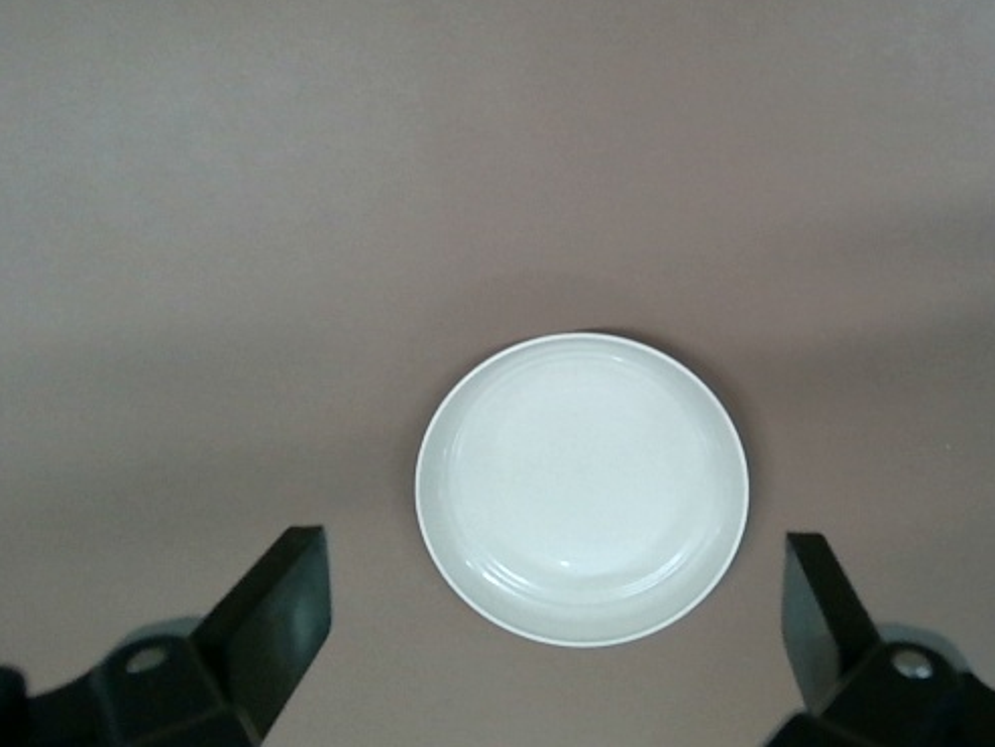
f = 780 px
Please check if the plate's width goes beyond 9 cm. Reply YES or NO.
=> YES
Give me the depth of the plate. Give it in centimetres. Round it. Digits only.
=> 48
